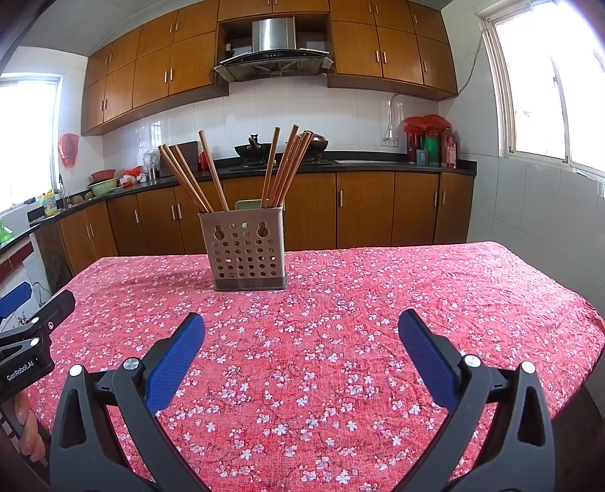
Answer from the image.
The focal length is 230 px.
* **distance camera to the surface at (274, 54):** 1.2 m
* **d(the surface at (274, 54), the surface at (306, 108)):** 0.6 m
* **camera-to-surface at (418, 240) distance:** 1.6 m
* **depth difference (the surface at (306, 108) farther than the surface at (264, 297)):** 1.4 m
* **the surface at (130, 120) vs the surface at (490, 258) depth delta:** 1.2 m
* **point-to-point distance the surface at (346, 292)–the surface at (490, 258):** 0.4 m
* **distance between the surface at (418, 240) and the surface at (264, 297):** 1.6 m
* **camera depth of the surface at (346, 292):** 0.4 m
